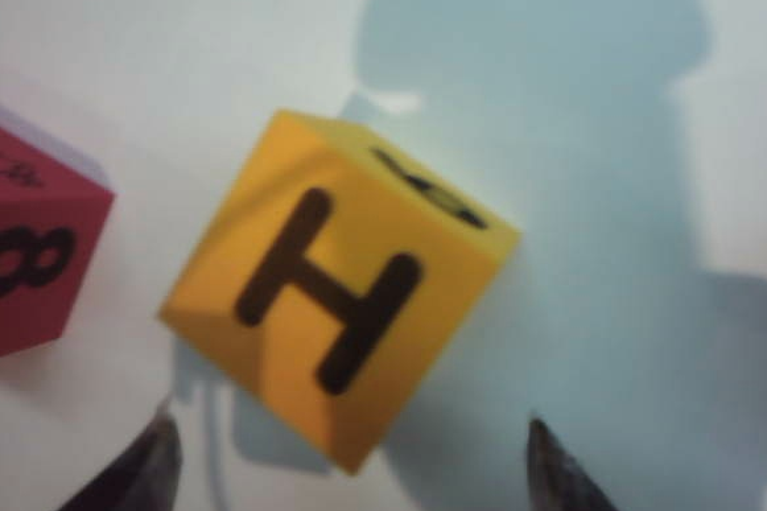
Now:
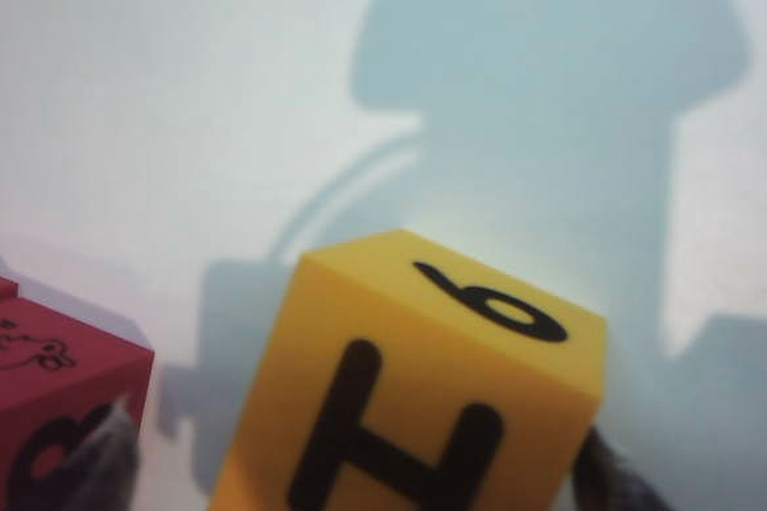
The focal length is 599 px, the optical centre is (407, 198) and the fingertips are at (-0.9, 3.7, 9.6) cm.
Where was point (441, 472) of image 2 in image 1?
[366, 303]
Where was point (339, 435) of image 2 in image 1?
[286, 263]
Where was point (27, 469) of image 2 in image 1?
out of view
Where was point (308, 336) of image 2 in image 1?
[275, 173]
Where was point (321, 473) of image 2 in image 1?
[266, 292]
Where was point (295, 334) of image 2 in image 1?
[264, 170]
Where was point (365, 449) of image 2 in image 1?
[306, 276]
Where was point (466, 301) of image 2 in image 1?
[413, 180]
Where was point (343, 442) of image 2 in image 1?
[289, 269]
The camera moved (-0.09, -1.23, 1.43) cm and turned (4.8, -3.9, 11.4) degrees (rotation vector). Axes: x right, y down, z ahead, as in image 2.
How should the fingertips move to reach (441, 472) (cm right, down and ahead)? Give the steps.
Match in image 1: (366, 303)
Lens distortion: small
Corrected for the turn = (366, 303) rotated by (-4.8, 3.9, -11.4) degrees = (433, 357)
Shift in y = 357 - 472 = -115 px
Pixels from centre = 357 - 198 = 159 px
Depth = (focal length * move down - pixels from centre * move ahead) / shift = (599 * (-1.23) - 159 * 1.43) / (-115) = (-736.77 - 227.37) / (-115) = -964.14 / (-115) = 8.4 cm
Right of the camera = (x - centre x) * depth / focal length = (441 - 407) * 8.4 / 599 = 0.5 cm
Down from the camera = (y - centre y) * depth / focal length = (472 - 198) * 8.4 / 599 = 3.8 cm
Offset = (right, down, depth) - fingertips = (0.5, 3.8, 8.4) - (-0.9, 3.7, 9.6) = (1.4, 0.1, -1.2) cm
If I closed now, would that point be between the fingertips? yes
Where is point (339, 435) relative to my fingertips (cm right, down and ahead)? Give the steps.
Match in image 1: (286, 263)
Lens distortion: small
Corrected for the turn = (286, 263) rotated by (-4.8, 3.9, -11.4) degrees = (346, 332)
Shift in y = 332 - 435 = -103 px
Pixels from centre = 332 - 198 = 134 px
Depth = (focal length * move down - pixels from centre * move ahead) / shift = (599 * (-1.23) - 134 * 1.43) / (-103) = (-736.77 - 191.62) / (-103) = -928.39 / (-103) = 9.0 cm
Right of the camera = (x - centre x) * depth / focal length = (339 - 407) * 9.0 / 599 = -1.0 cm
Down from the camera = (y - centre y) * depth / focal length = (435 - 198) * 9.0 / 599 = 3.6 cm
Offset = (right, down, depth) - fingertips = (-1.0, 3.6, 9.0) - (-0.9, 3.7, 9.6) = (-0.1, -0.1, -0.6) cm
If I closed now, would that point be between the fingertips? yes
